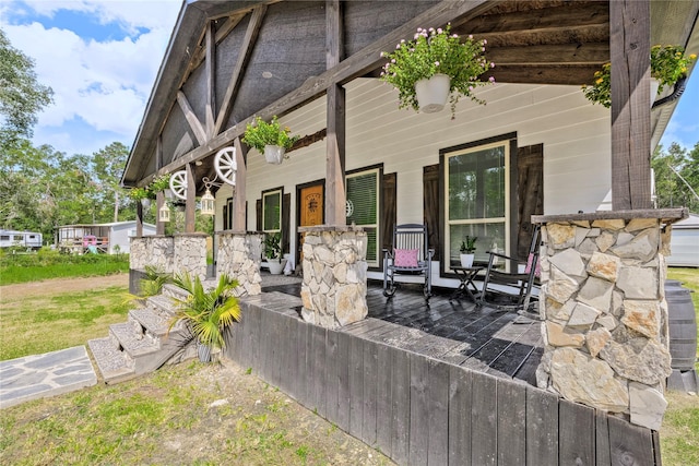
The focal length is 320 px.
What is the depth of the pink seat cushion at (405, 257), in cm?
387.5
